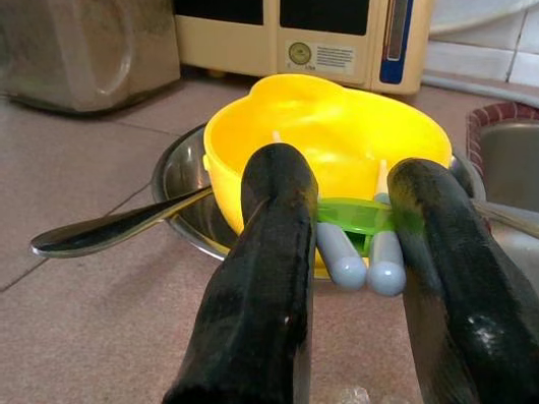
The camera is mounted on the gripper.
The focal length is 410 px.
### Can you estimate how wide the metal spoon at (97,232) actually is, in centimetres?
about 1.1 cm

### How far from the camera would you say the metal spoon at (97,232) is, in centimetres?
about 14.8 cm

